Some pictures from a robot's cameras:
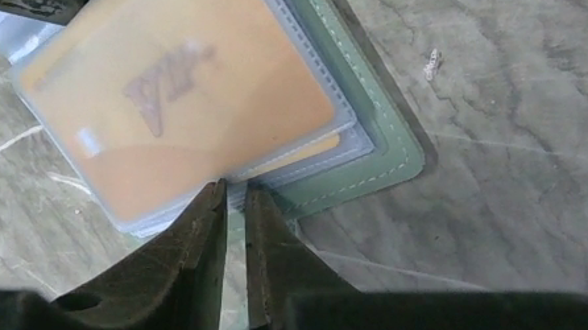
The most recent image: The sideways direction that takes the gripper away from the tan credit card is right.
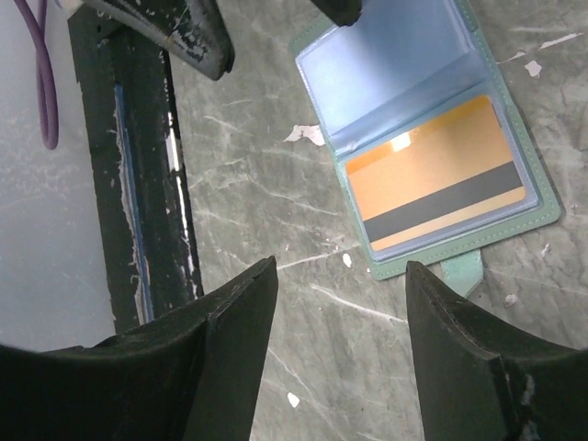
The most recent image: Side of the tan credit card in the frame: right.
